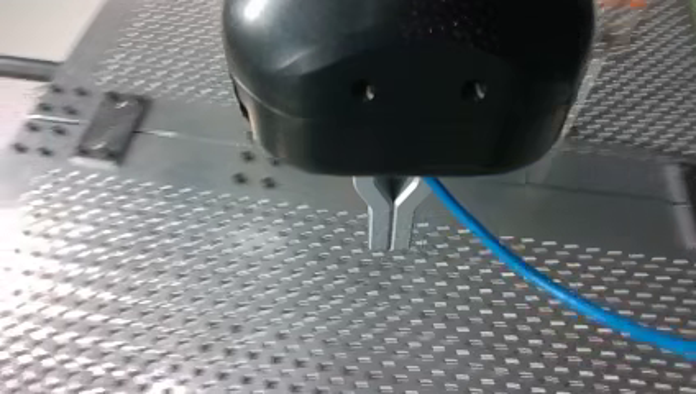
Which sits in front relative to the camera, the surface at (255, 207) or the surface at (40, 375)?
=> surface at (40, 375)
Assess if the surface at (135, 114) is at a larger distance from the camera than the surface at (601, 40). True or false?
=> True
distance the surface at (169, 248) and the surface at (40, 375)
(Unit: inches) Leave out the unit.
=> 5.6
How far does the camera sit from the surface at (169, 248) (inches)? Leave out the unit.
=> 18.5
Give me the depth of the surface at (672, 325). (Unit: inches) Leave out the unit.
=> 17.0
